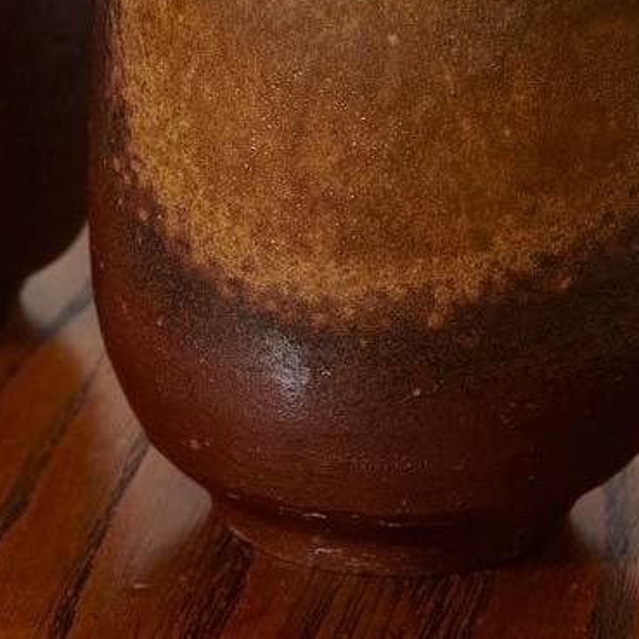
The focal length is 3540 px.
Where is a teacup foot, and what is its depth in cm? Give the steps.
Location: (388, 539)
Edges: (219, 518), (548, 539)
Apparent span = √((548 − 219)² + (539 − 518)²) = 330 px
Real span ≈ 4.4 cm
Depth = focal length × real span / apparent span = 3540 × 4.4 / 330 = 47.2 cm
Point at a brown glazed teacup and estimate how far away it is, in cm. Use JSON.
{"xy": [402, 170], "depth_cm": 43.9}
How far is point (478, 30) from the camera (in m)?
0.43
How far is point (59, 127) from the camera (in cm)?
53.6
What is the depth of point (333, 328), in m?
0.45
